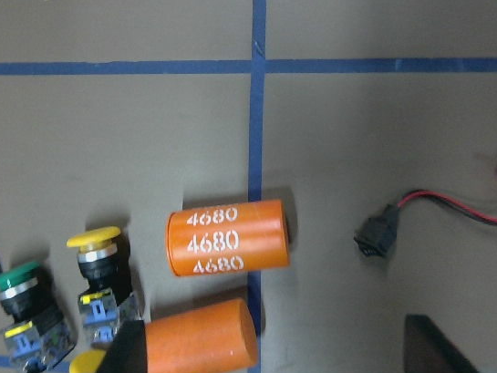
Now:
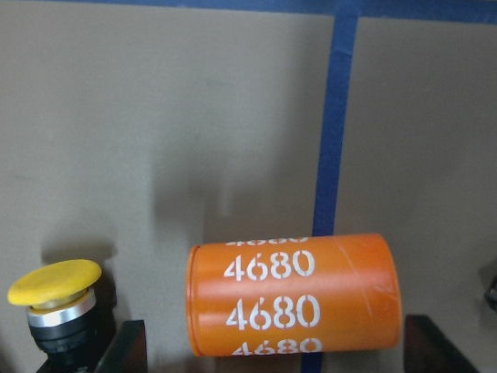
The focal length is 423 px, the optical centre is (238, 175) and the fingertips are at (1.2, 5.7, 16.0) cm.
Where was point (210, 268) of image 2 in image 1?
[179, 222]
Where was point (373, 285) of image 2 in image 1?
[269, 225]
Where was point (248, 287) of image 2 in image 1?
[199, 229]
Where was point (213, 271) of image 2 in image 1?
[181, 223]
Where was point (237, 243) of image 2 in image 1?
[197, 208]
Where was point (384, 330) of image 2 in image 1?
[276, 250]
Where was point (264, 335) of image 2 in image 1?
[209, 255]
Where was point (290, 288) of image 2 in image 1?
[222, 228]
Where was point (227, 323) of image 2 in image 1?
[188, 249]
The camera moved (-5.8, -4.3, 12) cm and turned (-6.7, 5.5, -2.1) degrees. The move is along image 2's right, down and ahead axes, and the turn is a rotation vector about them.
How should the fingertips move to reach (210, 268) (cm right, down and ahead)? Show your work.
Same point in image 1: (179, 222)
Lens distortion: small
With the camera's turn undone = (179, 222) rotated by (6.7, -5.5, 2.1) degrees = (137, 170)
Parallax in y = 170 - 268 = -98 px
Pixels from centre = 170 - 175 = -5 px
Depth = (focal length * move down - pixels from centre * move ahead) / parallax = (423 * (-4.3) - (-5) * 12) / (-98) = (-1818.9 - (-60)) / (-98) = -1758.9 / (-98) = 17.9 cm
Right of the camera = (x - centre x) * depth / focal length = (210 - 238) * 17.9 / 423 = -1.2 cm
Down from the camera = (y - centre y) * depth / focal length = (268 - 175) * 17.9 / 423 = 3.9 cm
Offset = (right, down, depth) - fingertips = (-1.2, 3.9, 17.9) - (1.2, 5.7, 16.0) = (-2.4, -1.8, 1.9) cm
Between the fingers? no
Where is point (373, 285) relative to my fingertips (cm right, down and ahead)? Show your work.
Same point in image 1: (269, 225)
Lens distortion: small
With the camera's turn undone = (269, 225) rotated by (6.7, -5.5, 2.1) degrees = (227, 176)
Parallax in x = 227 - 373 = -146 px
Pixels from centre = 227 - 238 = -11 px
Depth = (focal length * move right - pixels from centre * move ahead) / parallax = (423 * (-5.8) - (-11) * 12) / (-146) = (-2453.4 - (-132)) / (-146) = -2321.4 / (-146) = 15.9 cm
Right of the camera = (x - centre x) * depth / focal length = (373 - 238) * 15.9 / 423 = 5.1 cm
Down from the camera = (y - centre y) * depth / focal length = (285 - 175) * 15.9 / 423 = 4.1 cm
Offset = (right, down, depth) - fingertips = (5.1, 4.1, 15.9) - (1.2, 5.7, 16.0) = (3.9, -1.6, -0.1) cm
Between the fingers? maybe
